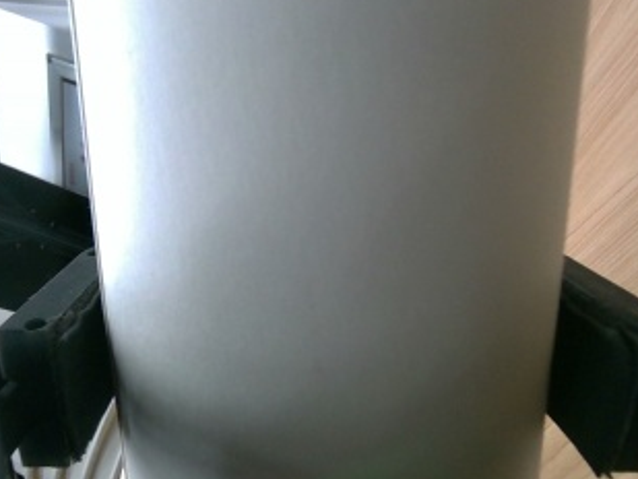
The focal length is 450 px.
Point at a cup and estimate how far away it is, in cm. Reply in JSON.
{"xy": [335, 224], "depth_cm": 5.2}
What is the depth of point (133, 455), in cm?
7.3
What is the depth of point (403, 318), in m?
0.055
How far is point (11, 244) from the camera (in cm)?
162.7
